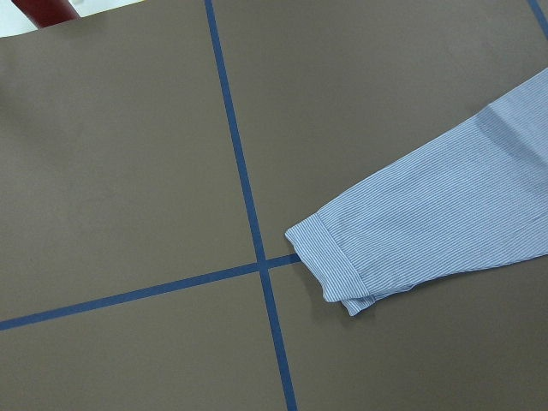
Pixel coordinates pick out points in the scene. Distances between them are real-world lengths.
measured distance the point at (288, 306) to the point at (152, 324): 149 millimeters.
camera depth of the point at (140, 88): 515 millimeters.
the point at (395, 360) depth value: 403 millimeters.
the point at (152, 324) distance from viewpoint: 435 millimeters.
